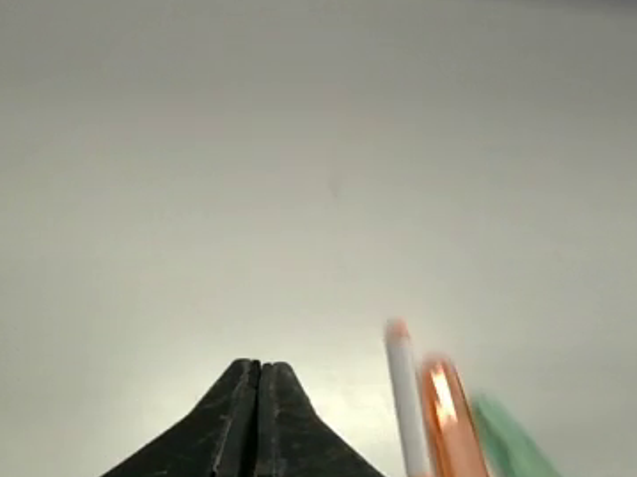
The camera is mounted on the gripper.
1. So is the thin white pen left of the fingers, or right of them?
Right, that's it.
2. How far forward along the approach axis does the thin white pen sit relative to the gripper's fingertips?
About 6 inches along the axis.
